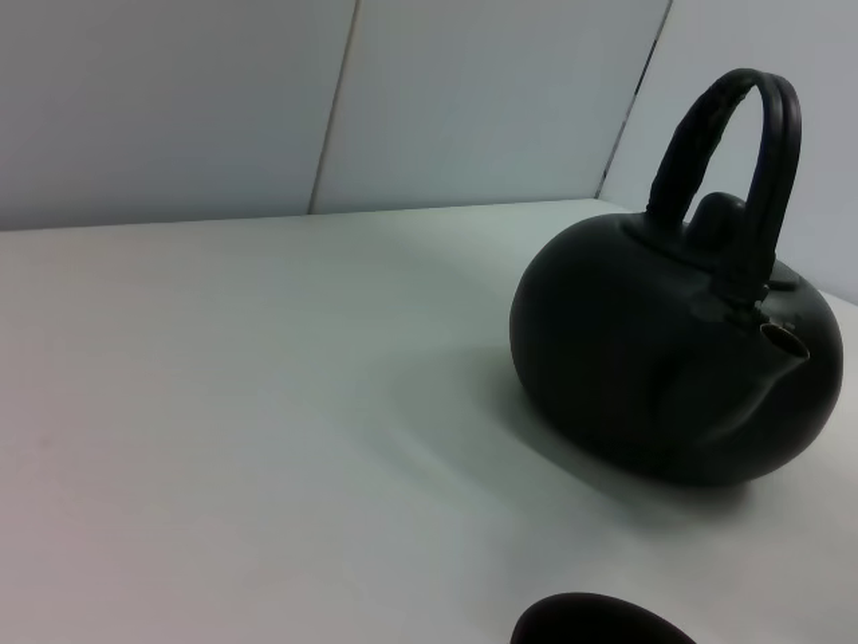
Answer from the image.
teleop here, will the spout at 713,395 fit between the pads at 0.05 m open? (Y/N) Y.
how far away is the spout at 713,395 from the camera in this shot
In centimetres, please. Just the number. 26.9
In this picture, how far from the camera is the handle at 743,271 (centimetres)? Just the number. 27.9
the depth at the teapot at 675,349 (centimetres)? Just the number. 27.9
